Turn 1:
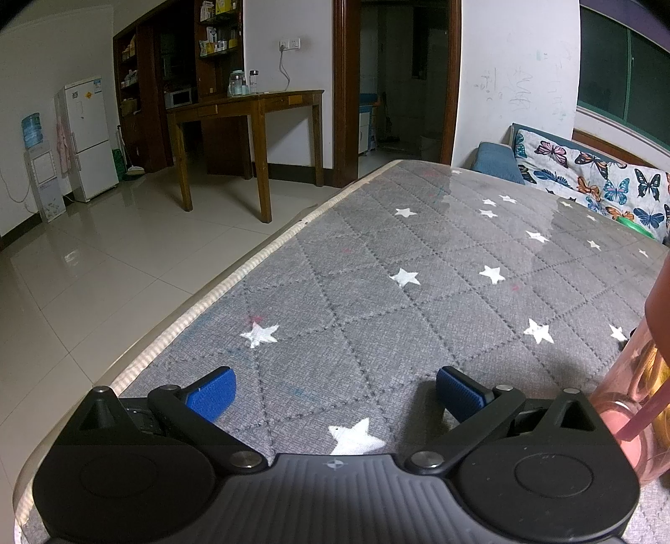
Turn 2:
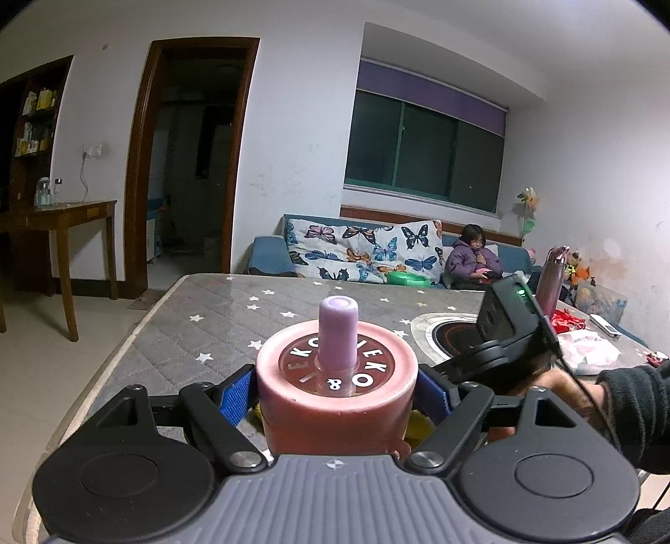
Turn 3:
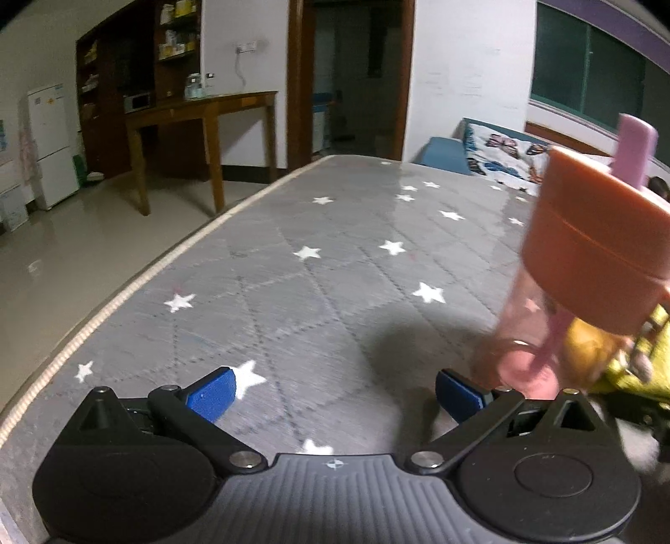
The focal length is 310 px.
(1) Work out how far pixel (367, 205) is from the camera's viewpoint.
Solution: Around 0.34 meters.
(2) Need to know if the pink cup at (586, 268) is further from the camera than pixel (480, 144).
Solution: Nope.
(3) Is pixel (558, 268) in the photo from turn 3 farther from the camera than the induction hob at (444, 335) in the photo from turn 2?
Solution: Nope.
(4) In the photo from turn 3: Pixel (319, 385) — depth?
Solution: Around 0.16 meters.
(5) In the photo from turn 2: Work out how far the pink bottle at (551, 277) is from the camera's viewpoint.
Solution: Around 0.56 meters.
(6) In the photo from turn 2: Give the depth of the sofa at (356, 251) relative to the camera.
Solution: Around 2.04 meters.
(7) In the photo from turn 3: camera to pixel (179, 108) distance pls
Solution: Around 1.34 meters.
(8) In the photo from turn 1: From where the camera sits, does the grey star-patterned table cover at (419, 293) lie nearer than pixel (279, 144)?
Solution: Yep.
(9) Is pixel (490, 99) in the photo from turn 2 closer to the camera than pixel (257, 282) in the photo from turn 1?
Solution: Nope.
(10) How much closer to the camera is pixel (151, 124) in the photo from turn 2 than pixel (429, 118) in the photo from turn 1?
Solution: 1.22 meters.
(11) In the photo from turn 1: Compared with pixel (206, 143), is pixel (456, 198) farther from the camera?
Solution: Nope.
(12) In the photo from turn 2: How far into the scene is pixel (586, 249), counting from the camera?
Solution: Around 2.01 meters.
